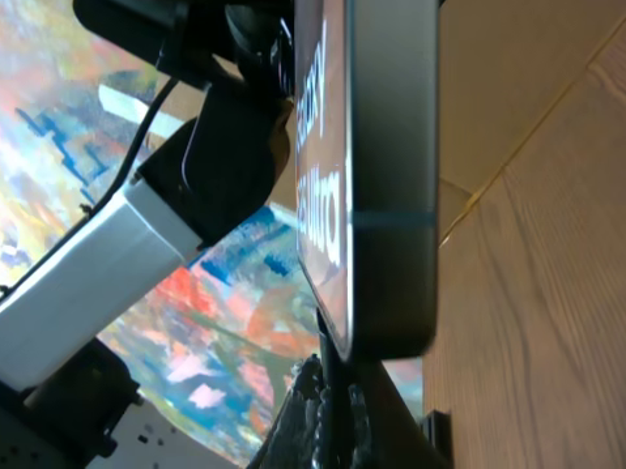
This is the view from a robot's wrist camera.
Q1. Check if the point at <20, 195> is closer to camera than the point at <238, 341>. True or false?
A1. true

Q2. Distance, the point at <238, 341> to the point at <548, 418>?
A2. 85.0cm

Q3. Who is nearer to the camera, the point at <90, 387> or the point at <203, 301>?
A3. the point at <90, 387>

